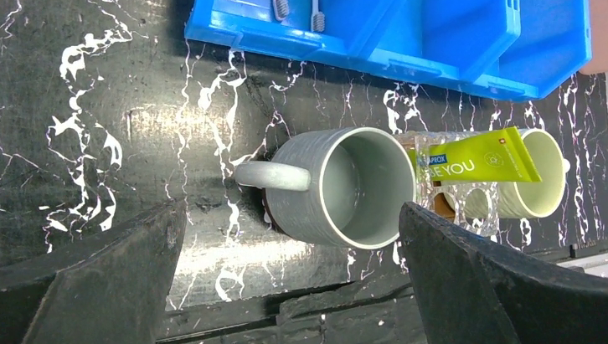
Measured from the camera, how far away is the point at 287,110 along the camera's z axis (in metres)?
0.365

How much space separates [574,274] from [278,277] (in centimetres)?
30.1

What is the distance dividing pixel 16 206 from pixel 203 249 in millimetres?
143

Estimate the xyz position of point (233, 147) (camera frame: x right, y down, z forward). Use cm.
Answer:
(-6.6, -2.3, 33.7)

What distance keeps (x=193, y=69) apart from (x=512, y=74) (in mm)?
435

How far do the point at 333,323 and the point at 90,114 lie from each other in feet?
1.005

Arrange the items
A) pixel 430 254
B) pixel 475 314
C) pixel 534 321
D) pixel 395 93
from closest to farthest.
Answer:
pixel 534 321, pixel 475 314, pixel 430 254, pixel 395 93

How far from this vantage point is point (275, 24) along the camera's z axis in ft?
0.981

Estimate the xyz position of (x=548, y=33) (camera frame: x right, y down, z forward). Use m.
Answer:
(0.316, -0.179, 0.466)

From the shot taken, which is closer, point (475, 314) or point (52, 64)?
point (475, 314)

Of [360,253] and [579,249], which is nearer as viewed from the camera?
[360,253]

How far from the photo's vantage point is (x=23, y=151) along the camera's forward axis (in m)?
0.261

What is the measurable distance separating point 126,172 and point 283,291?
0.183 m

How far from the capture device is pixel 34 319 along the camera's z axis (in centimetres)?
6.4

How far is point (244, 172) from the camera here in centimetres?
25.5

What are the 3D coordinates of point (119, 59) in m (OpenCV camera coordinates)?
(-0.153, -0.094, 0.293)

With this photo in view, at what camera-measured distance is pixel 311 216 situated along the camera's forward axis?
0.260 m

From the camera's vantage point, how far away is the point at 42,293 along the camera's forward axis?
6.6cm

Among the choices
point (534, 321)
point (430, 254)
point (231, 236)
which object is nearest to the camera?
point (534, 321)

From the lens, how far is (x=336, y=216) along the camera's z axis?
1.131ft

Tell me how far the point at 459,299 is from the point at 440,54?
1.282 ft

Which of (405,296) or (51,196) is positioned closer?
(51,196)

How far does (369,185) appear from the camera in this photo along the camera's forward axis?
1.102 feet
